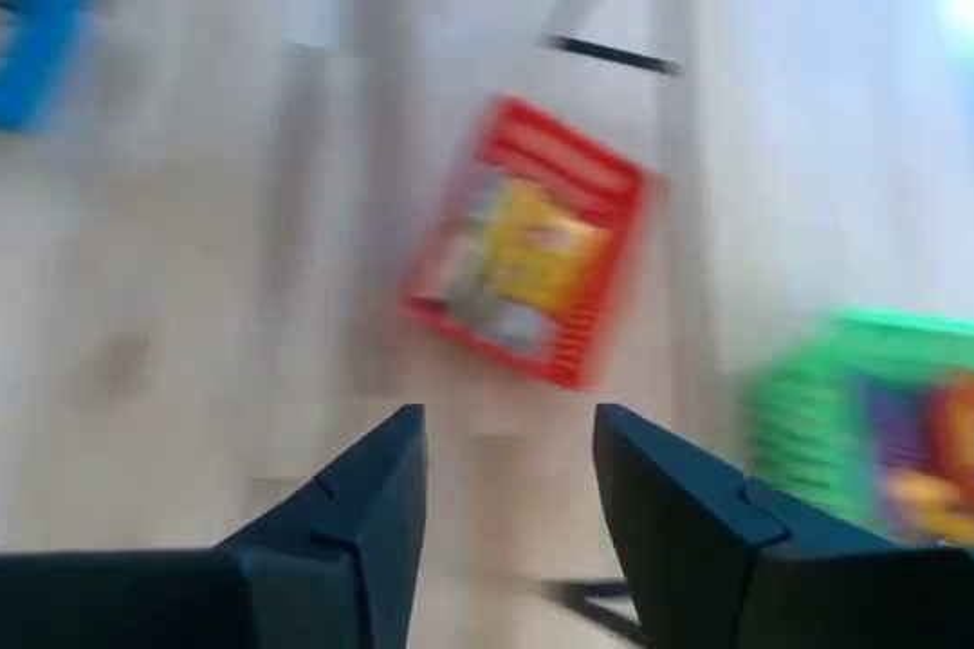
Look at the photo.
**Question:** Project the fingertip-to-green basket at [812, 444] vector onto the approach axis: how long is it? No need to be exact. Reply in plain English.
**Answer:** 9 inches from the fingertips.

**Question:** How far should the hand move laterally to line up with the green basket? No need to be exact. Reply in plain English.
**Answer:** About 9 inches to the right, I think.

